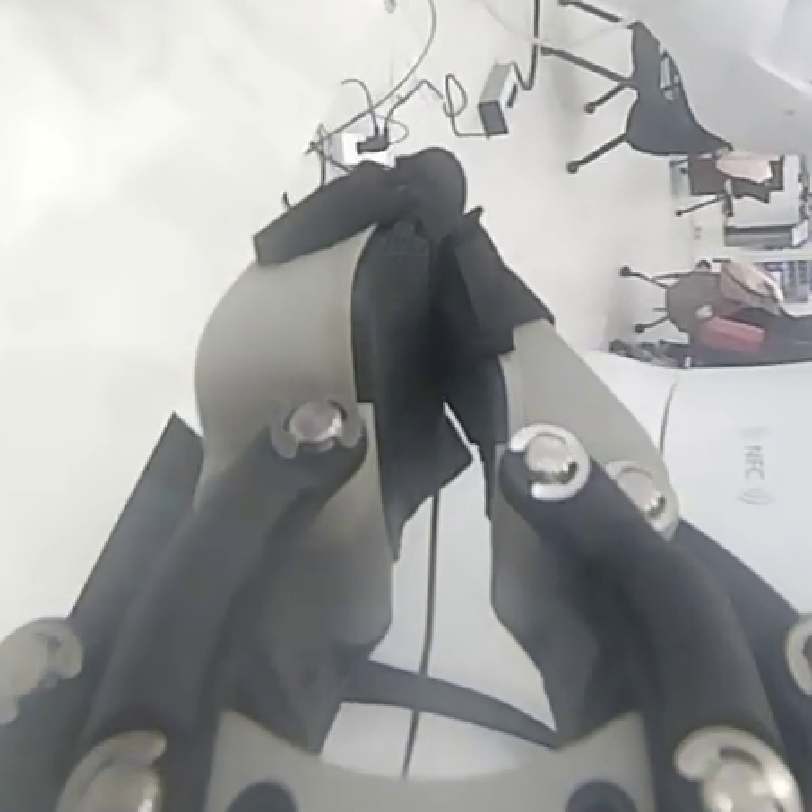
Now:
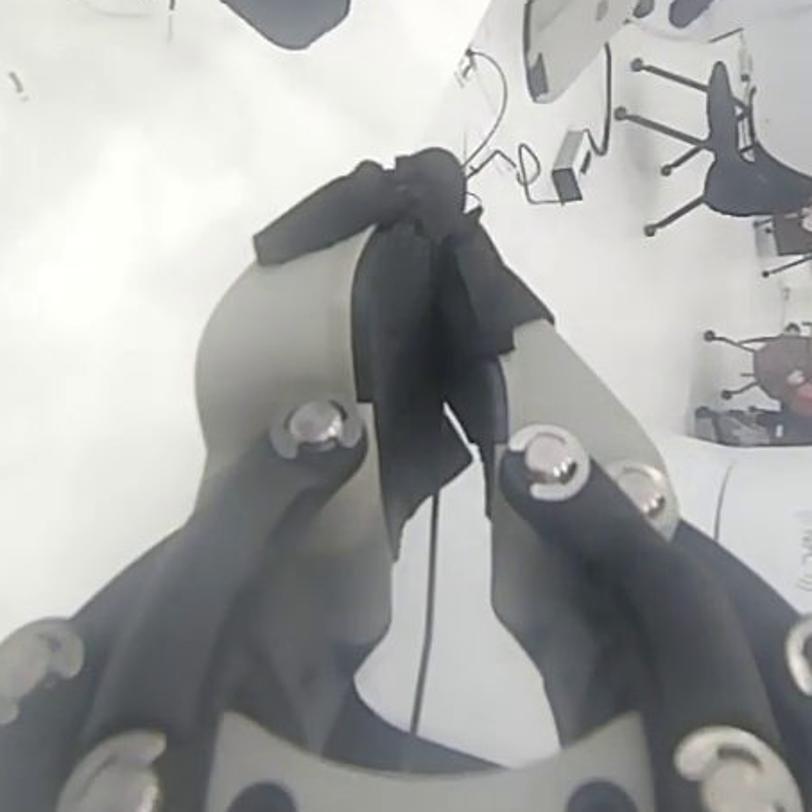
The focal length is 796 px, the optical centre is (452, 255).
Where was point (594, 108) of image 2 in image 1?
[521, 41]
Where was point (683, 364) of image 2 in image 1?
[601, 299]
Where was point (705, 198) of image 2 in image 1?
[627, 136]
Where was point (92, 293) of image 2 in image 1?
[0, 198]
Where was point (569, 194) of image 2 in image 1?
[494, 127]
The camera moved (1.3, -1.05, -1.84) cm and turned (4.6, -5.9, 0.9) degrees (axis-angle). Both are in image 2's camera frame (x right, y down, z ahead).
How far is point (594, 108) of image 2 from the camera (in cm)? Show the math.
Match in image 1: (521, 41)
Lens distortion: small
Without the rotation = (521, 41) rotated by (-4.6, 5.9, -0.9) degrees = (600, 104)
Parallax in x = 600 − 594 = 6 px, too small to triangulate
Depth ≈ 278.8 cm
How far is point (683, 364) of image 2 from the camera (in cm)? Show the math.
Match in image 1: (601, 299)
Lens distortion: small
Without the rotation = (601, 299) rotated by (-4.6, 5.9, -0.9) degrees = (691, 362)
Parallax in x = 691 − 683 = 8 px, too small to triangulate
Depth ≈ 361.7 cm
